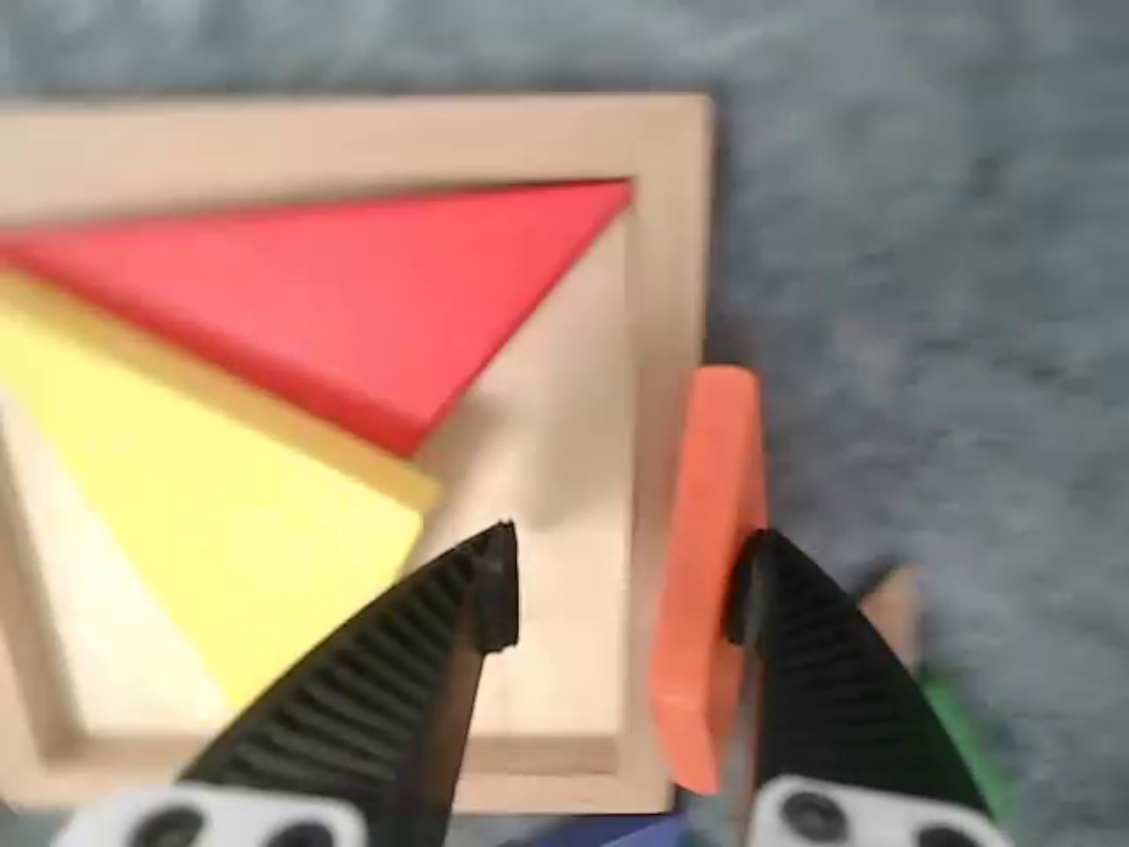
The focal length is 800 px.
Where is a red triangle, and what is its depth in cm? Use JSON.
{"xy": [355, 292], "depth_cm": 11.8}
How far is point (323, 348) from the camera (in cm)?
12.1
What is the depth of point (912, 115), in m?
0.112
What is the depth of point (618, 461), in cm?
13.1
